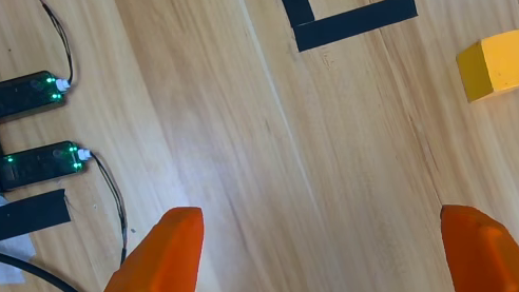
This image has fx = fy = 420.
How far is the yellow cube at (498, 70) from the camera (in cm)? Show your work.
Real size ≈ 4.1 cm
Endpoints: (489, 36), (505, 91)
Apparent size = √((505 − 489)² + (91 − 36)²) = 57 px
Distance = focal length × real size ÷ apparent size = 420 × 4.1 ÷ 57 = 30.2 cm
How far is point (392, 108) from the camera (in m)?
0.332
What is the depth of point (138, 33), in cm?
30.8
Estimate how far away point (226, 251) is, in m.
0.317
